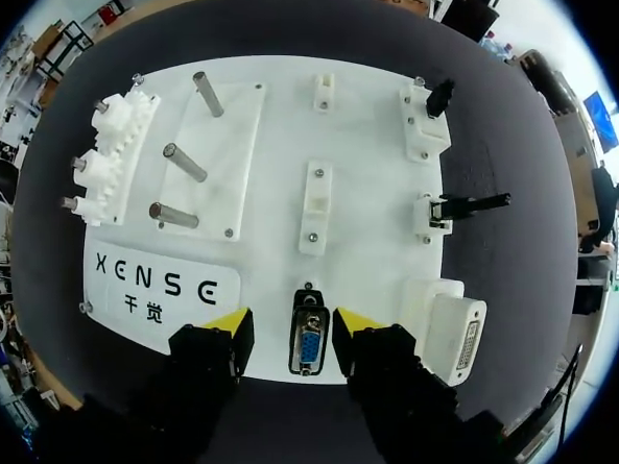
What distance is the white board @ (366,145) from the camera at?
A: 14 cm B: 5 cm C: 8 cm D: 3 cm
A: 14 cm
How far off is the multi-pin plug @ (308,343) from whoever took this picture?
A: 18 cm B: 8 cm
B: 8 cm
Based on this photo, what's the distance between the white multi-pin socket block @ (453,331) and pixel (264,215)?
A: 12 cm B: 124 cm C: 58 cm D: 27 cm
A: 12 cm
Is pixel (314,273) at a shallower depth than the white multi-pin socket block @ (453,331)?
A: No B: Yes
A: No
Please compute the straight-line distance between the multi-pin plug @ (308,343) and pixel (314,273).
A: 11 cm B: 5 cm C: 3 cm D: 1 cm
B: 5 cm
